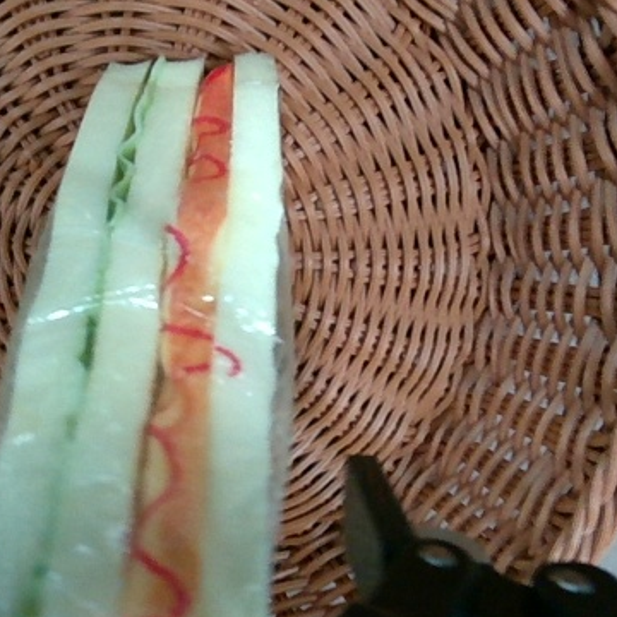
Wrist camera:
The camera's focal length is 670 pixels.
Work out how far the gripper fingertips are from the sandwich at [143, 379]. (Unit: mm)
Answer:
53 millimeters
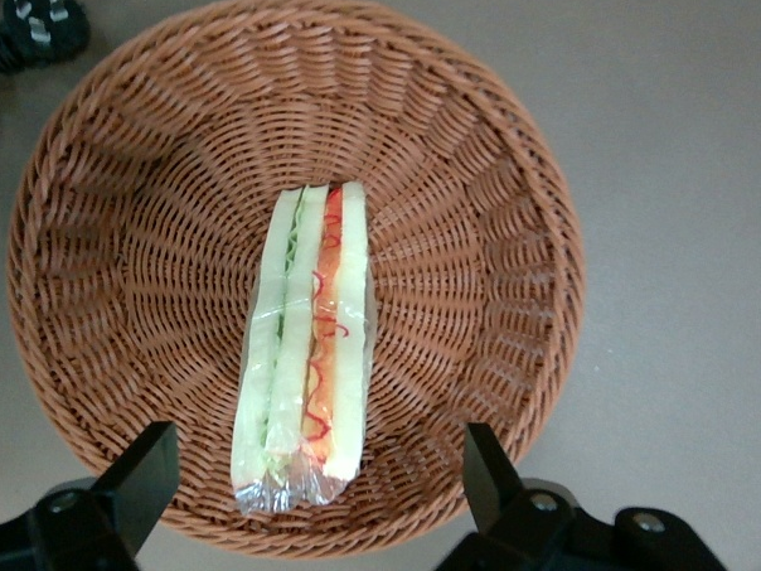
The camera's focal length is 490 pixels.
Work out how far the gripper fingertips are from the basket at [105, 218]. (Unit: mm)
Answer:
190 millimeters
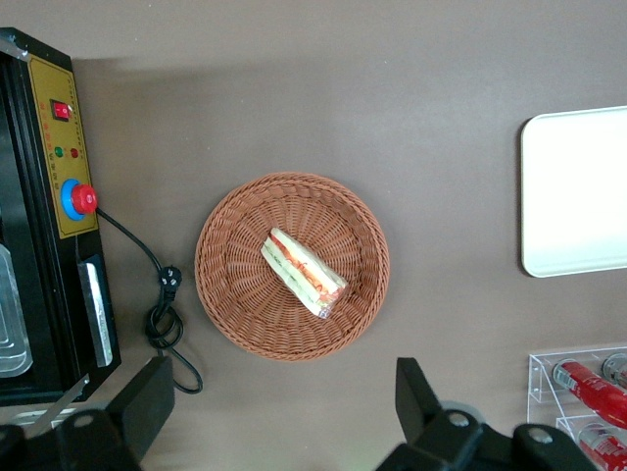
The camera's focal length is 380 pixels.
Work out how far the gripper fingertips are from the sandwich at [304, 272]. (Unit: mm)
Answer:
363 millimeters
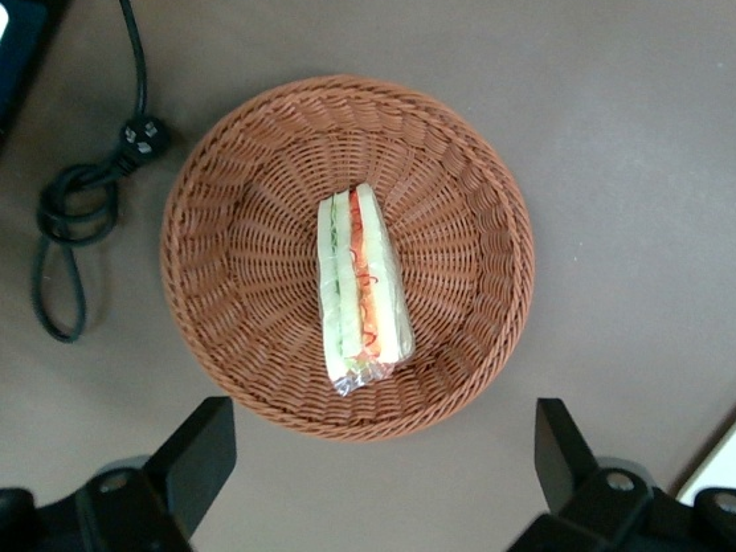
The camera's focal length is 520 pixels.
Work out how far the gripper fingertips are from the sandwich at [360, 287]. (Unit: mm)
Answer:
200 millimeters
